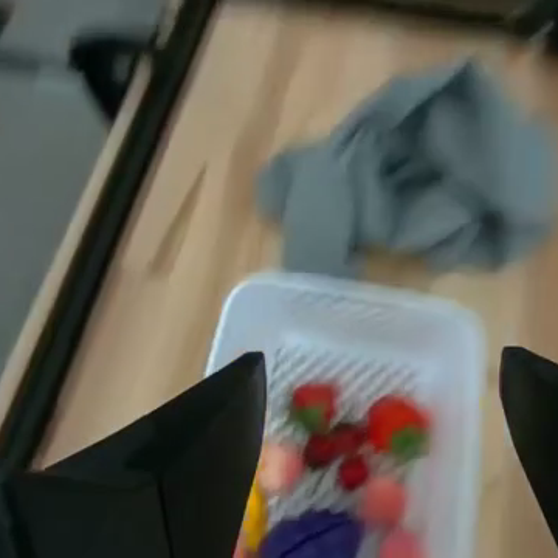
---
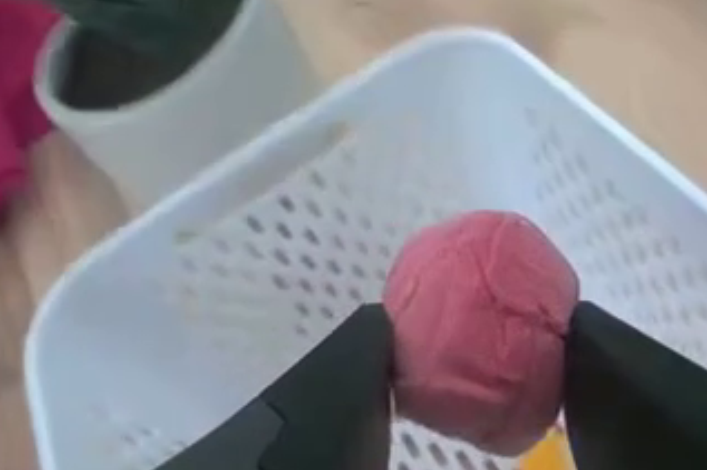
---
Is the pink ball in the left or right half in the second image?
right
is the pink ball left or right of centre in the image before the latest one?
right
